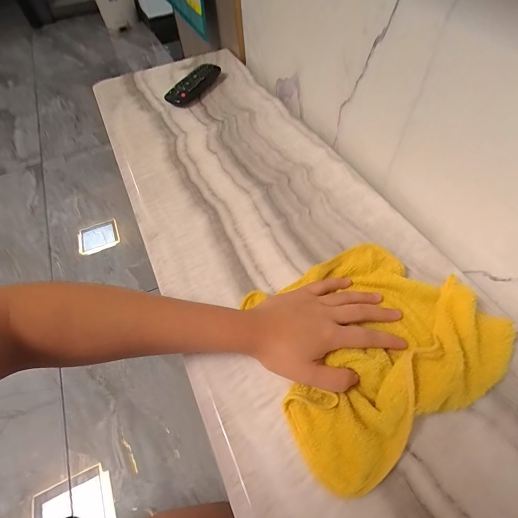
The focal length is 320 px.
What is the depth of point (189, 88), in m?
0.627
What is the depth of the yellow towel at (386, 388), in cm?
30.5
